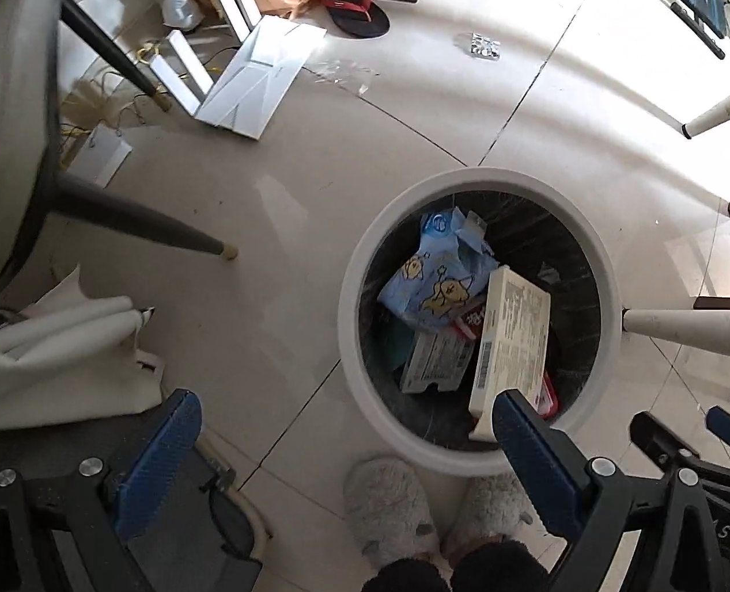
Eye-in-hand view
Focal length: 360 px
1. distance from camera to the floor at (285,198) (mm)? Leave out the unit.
500
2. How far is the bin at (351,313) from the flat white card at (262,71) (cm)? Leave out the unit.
46.6
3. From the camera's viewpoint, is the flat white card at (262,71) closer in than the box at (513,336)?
no
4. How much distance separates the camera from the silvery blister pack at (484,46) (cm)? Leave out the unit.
49.6
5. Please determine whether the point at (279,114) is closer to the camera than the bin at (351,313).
no
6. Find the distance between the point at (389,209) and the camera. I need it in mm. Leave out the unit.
245
